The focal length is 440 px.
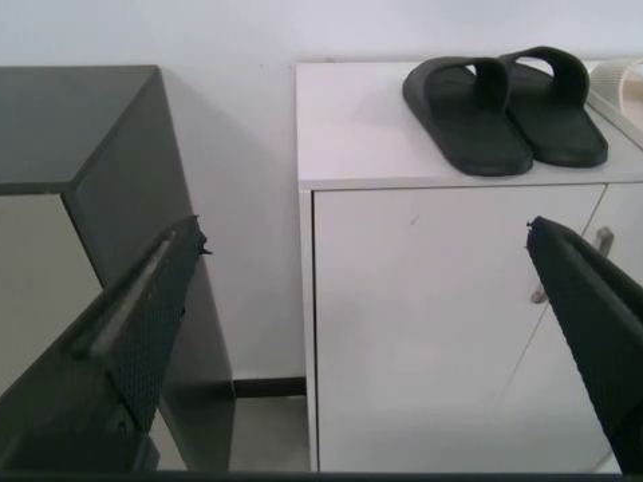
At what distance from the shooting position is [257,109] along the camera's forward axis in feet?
1.70

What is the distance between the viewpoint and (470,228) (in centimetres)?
33.2

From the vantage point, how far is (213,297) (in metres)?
0.71

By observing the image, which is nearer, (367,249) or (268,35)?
(367,249)

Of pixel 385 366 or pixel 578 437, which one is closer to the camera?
pixel 385 366

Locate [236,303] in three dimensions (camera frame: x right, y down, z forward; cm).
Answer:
(-13.9, 10.3, 73.1)

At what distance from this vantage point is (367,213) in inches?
12.42

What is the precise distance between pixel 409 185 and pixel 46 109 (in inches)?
12.32

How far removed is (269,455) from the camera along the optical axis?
2.659 feet

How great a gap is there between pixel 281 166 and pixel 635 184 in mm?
381

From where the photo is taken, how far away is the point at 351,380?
0.46m

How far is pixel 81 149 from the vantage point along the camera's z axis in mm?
326

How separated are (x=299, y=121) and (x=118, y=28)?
9.33 inches

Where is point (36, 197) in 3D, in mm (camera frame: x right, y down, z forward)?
(-185, -28, 291)

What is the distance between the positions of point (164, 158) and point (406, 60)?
28.8 centimetres

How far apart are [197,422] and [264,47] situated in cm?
48.4

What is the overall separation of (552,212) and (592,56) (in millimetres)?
302

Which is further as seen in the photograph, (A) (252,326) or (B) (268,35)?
(A) (252,326)

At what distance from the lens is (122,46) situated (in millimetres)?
464

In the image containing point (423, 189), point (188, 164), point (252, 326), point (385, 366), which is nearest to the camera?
point (423, 189)

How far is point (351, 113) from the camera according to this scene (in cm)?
37.9

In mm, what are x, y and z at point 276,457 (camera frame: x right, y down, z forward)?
(-82, 399, 809)

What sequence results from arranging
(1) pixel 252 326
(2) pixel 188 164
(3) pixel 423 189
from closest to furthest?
(3) pixel 423 189
(2) pixel 188 164
(1) pixel 252 326
